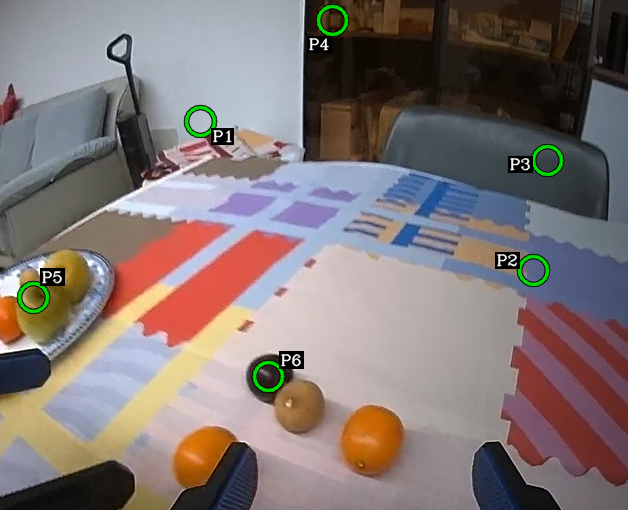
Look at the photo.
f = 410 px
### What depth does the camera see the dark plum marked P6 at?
roughly 22.0 centimeters

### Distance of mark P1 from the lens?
roughly 186.3 centimeters

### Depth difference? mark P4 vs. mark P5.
roughly 91.5 centimeters

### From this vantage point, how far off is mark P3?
roughly 54.2 centimeters

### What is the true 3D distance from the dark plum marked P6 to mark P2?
roughly 28.1 centimeters

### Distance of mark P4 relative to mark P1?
roughly 91.1 centimeters

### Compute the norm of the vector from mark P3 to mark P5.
roughly 65.6 centimeters

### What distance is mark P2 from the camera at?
roughly 35.6 centimeters

